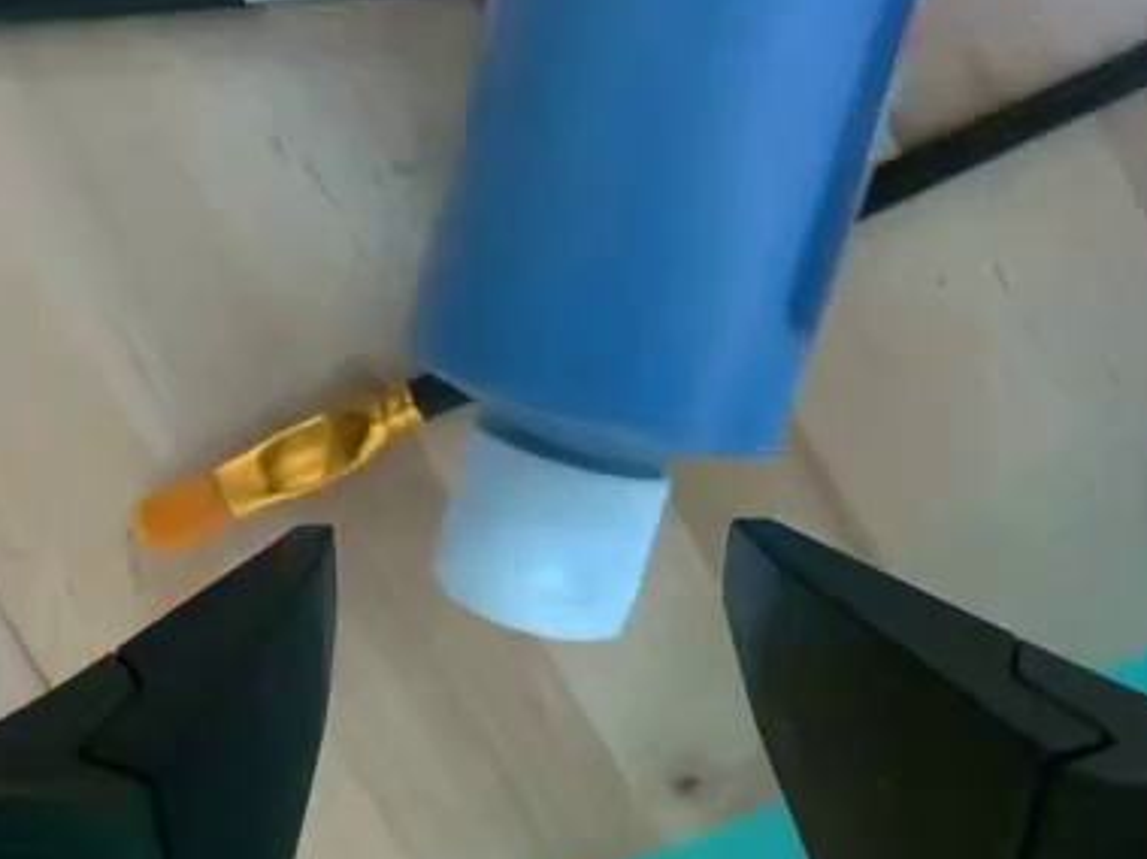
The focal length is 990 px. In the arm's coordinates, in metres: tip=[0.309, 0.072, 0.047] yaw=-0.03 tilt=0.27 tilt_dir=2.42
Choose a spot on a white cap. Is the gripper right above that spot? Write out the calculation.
White cap: at (549, 521)
Where the gripper would land: (562, 549)
Error right in the picture ~ -0.002 m
Error up in the picture ~ 0.004 m
Picture right, in the arm's axes = (cos(yaw), sin(yaw)) = (cos(-0.03), sin(-0.03)) = (1.000, -0.030)
Picture up, in the arm's axes = (-sin(yaw), cos(yaw)) = (0.030, 1.000)
Move = error right * picture right + error up * picture up = -0.002 * (1.000, -0.030) + 0.004 * (0.030, 1.000) = (-0.002, 0.004) m
Target = tip + move = (0.309, 0.072) + (-0.002, 0.004) = (0.307, 0.076) m
Length of the move = sqrt((-0.002)**2 + 0.004**2) = 0.004 m
Lined up (within 0.02 m)? 0.004 < 0.02, so yes
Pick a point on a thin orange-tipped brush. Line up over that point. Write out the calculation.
Thin orange-tipped brush: at (328, 446)
Where the gripper would land: (562, 549)
Error right in the picture ~ -0.043 m
Error up in the picture ~ 0.003 m
Picture right, in the arm's axes = (cos(yaw), sin(yaw)) = (cos(-0.03), sin(-0.03)) = (1.000, -0.030)
Picture up, in the arm's axes = (-sin(yaw), cos(yaw)) = (0.030, 1.000)
Move = error right * picture right + error up * picture up = -0.043 * (1.000, -0.030) + 0.003 * (0.030, 1.000) = (-0.043, 0.004) m
Target = tip + move = (0.309, 0.072) + (-0.043, 0.004) = (0.266, 0.076) m
Length of the move = sqrt((-0.043)**2 + 0.004**2) = 0.043 m
Lined up before the move (within 0.02 m)? 0.043 >= 0.02, so no
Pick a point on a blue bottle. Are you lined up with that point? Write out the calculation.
Blue bottle: at (703, 1)
Where the gripper would land: (562, 549)
Error right in the picture ~ 0.013 m
Error up in the picture ~ 0.061 m
Picture right, in the arm's axes = (cos(yaw), sin(yaw)) = (cos(-0.03), sin(-0.03)) = (1.000, -0.030)
Picture up, in the arm's axes = (-sin(yaw), cos(yaw)) = (0.030, 1.000)
Move = error right * picture right + error up * picture up = 0.013 * (1.000, -0.030) + 0.061 * (0.030, 1.000) = (0.015, 0.061) m
Target = tip + move = (0.309, 0.072) + (0.015, 0.061) = (0.324, 0.133) m
Length of the move = sqrt(0.015**2 + 0.061**2) = 0.063 m
Lined up (within 0.02 m)? 0.063 >= 0.02, so no
